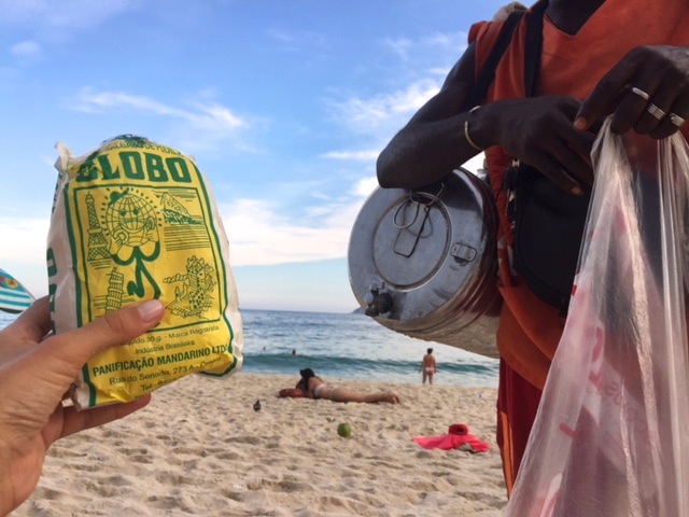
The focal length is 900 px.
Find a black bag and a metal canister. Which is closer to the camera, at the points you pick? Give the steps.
Black bag: at (546, 234), depth ≈ 148.3 cm
Metal canister: at (430, 261), depth ≈ 168.7 cm
Comparison: 148.3 < 168.7
Answer: black bag
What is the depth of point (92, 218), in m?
1.260
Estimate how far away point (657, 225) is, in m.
1.324
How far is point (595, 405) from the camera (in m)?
1.256
